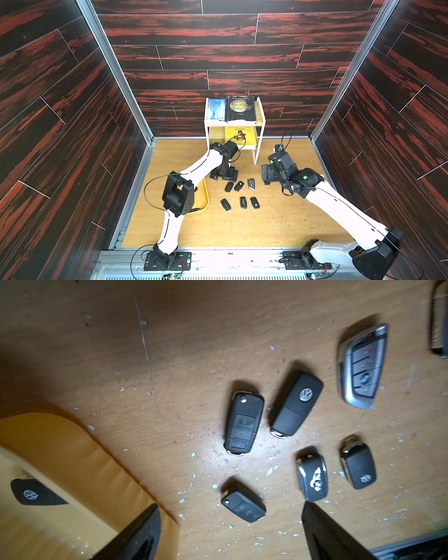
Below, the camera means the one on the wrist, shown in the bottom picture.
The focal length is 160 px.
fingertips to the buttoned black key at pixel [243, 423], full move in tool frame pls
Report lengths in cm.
1.4 centimeters to the right / 1.4 centimeters up / 8.0 centimeters forward
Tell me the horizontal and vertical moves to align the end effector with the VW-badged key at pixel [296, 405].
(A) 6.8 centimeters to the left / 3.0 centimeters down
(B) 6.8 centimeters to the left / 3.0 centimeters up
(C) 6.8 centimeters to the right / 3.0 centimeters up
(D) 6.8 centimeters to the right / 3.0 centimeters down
C
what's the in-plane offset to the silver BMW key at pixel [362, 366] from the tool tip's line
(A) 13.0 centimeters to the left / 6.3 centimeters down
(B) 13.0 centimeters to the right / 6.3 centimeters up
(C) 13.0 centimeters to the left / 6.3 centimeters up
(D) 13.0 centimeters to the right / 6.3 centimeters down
B
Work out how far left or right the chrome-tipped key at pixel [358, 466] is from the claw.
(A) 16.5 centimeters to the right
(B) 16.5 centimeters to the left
A
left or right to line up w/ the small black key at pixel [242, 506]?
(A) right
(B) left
A
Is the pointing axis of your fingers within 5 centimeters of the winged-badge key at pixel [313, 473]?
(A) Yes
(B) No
B
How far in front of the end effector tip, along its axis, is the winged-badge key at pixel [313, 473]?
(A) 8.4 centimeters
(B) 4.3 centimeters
A
